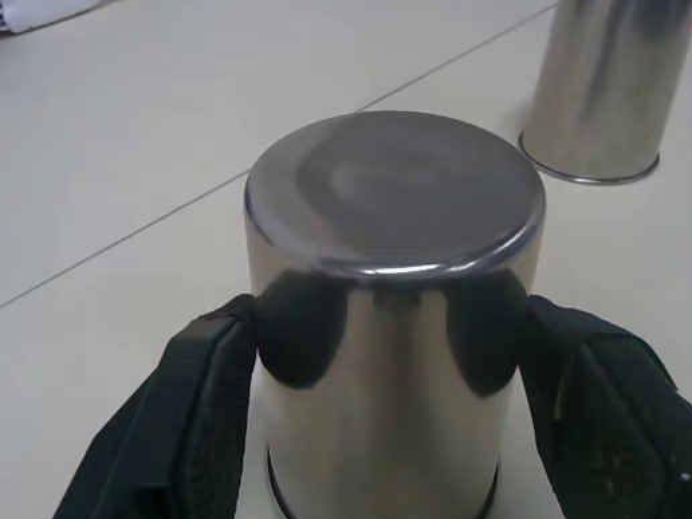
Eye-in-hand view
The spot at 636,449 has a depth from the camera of 2.4in.
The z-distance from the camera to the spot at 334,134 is 4.3in.
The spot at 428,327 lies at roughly 3.2in from the camera.
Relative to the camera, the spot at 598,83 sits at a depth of 8.2in.
